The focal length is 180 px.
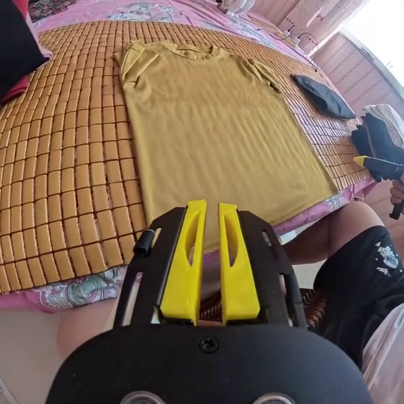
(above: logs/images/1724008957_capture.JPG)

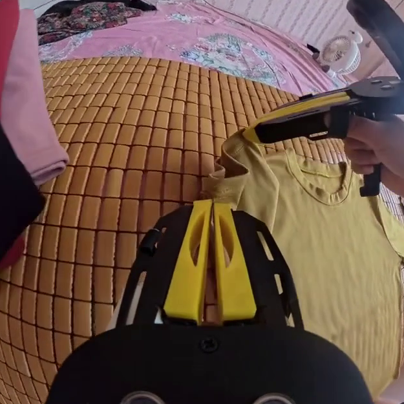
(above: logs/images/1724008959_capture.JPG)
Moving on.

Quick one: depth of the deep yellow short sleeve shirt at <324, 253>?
9.8 inches

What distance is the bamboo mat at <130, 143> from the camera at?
9.7 inches

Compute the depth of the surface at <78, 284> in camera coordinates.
6.5 inches

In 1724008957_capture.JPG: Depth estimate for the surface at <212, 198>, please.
12.0 inches

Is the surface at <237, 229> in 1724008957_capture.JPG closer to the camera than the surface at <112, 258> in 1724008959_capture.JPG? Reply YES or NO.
YES

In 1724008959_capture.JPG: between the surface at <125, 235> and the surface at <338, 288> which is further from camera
the surface at <338, 288>

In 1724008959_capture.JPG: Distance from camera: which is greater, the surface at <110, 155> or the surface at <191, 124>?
the surface at <191, 124>

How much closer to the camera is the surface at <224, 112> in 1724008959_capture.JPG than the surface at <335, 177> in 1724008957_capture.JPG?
5.7 inches

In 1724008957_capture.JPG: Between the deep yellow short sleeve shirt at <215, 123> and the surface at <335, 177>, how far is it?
16.1 inches

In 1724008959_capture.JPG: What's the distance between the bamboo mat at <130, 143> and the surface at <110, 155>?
1.3 inches

